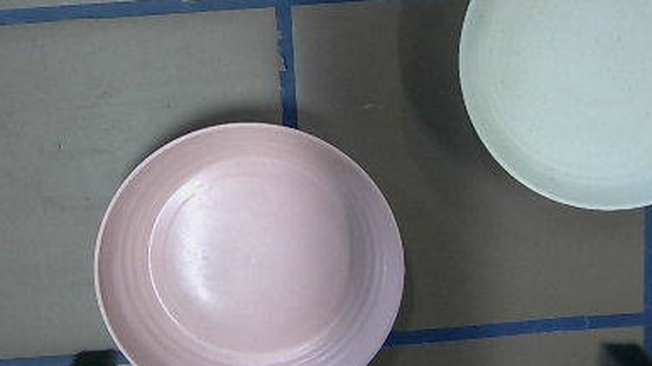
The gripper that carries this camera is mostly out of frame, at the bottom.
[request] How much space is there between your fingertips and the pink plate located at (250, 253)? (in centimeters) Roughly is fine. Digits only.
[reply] 38
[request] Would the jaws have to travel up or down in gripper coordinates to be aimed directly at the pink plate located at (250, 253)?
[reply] down
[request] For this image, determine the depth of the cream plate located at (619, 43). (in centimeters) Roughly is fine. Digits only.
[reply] 51
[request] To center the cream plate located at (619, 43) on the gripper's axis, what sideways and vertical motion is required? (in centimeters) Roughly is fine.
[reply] right by 20, up by 5
